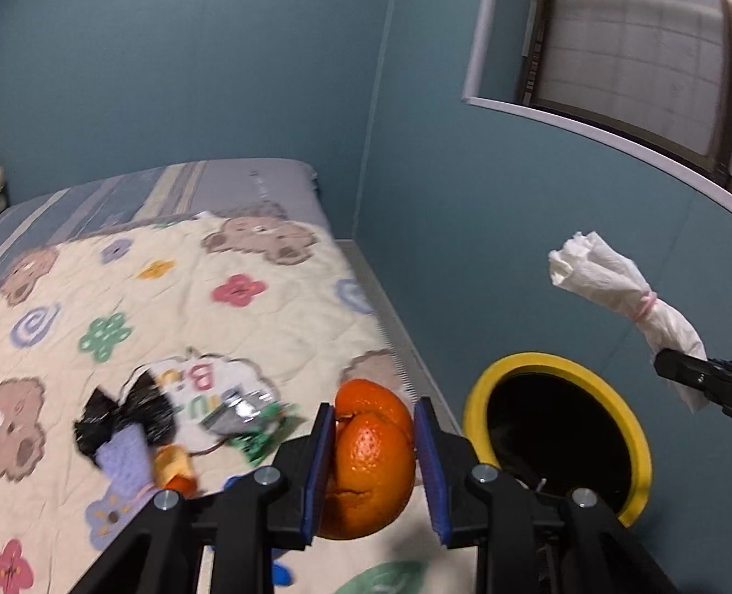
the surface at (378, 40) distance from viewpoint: 1288 millimeters
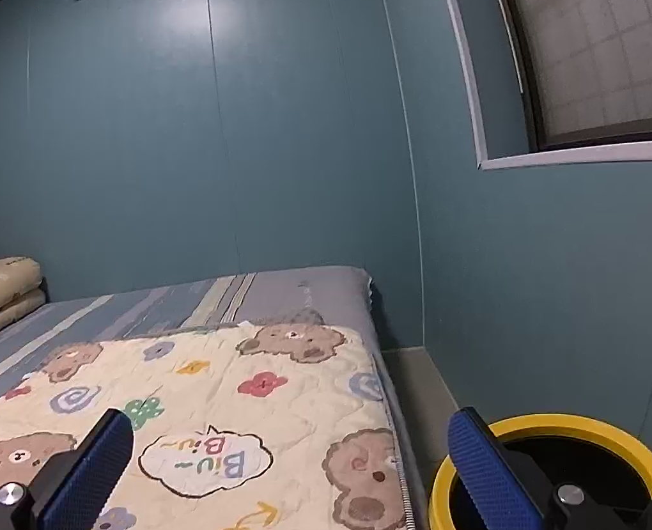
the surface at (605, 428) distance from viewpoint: 357 millimeters
